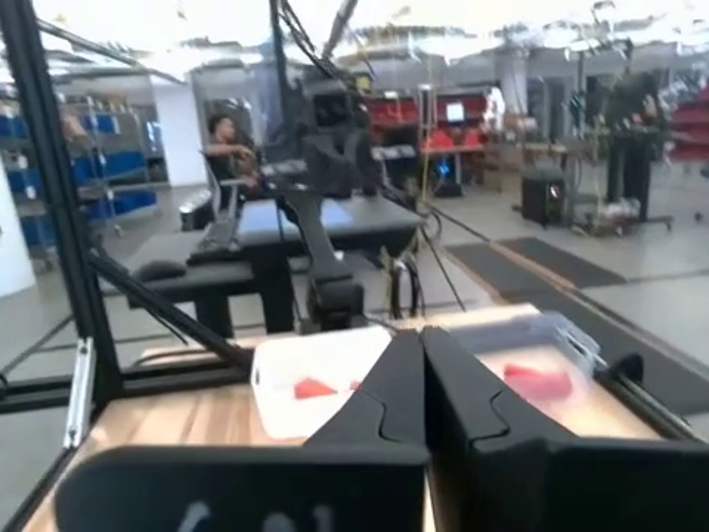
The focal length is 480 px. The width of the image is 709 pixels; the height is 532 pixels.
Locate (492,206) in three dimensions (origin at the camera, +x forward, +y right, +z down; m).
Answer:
(5.286, 1.541, -0.665)

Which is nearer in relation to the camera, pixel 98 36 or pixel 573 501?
pixel 573 501

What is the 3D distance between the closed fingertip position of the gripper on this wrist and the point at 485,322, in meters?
0.762

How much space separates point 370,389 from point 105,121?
5442 millimetres

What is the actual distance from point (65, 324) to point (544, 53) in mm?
4867

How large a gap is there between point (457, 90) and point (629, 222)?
2172mm

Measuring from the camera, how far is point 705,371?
87.24 inches

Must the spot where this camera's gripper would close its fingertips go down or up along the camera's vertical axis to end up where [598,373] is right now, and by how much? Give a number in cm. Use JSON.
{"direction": "down", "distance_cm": 13.7}

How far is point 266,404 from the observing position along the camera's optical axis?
24.07 inches

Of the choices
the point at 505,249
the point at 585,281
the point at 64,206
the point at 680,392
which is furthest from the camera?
the point at 505,249

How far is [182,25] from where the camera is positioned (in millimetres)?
4457

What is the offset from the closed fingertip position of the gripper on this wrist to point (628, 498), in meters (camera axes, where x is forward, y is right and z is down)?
(-0.074, 0.007, -0.002)

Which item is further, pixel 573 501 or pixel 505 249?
pixel 505 249

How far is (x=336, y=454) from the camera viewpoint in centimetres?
3.5

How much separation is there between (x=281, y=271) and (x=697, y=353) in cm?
232.5

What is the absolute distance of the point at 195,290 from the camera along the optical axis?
112.6 centimetres

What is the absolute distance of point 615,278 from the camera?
3.457 m

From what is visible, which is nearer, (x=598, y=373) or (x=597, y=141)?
(x=598, y=373)

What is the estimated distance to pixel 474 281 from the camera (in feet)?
11.840

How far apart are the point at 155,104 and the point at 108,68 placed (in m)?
0.516

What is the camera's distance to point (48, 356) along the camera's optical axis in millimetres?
2903

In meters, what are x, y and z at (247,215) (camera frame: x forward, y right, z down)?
(1.377, -0.305, -0.145)

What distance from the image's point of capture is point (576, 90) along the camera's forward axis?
4789mm

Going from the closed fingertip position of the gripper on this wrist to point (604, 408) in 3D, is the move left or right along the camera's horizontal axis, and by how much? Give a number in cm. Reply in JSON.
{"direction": "right", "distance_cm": 32.3}

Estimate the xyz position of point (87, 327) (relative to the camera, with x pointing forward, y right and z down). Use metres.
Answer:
(0.713, -0.394, 0.091)

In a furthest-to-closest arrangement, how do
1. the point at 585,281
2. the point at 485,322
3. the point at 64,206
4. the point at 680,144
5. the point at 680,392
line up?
the point at 680,144, the point at 585,281, the point at 680,392, the point at 485,322, the point at 64,206

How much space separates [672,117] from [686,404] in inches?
154.92
